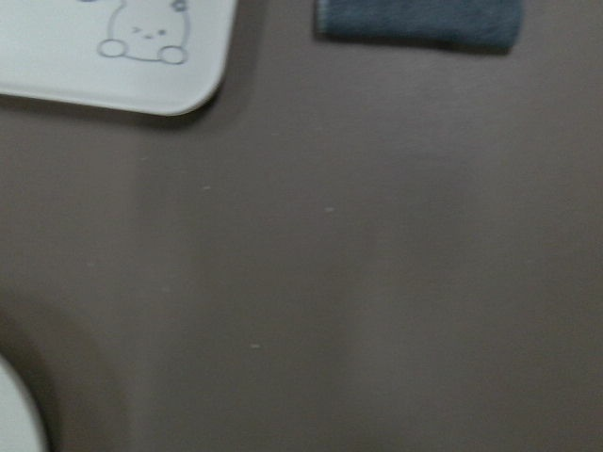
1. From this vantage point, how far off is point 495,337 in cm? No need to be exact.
26
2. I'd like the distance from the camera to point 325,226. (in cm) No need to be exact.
27
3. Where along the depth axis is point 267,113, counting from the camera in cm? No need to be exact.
27
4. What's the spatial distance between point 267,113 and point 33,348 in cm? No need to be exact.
21
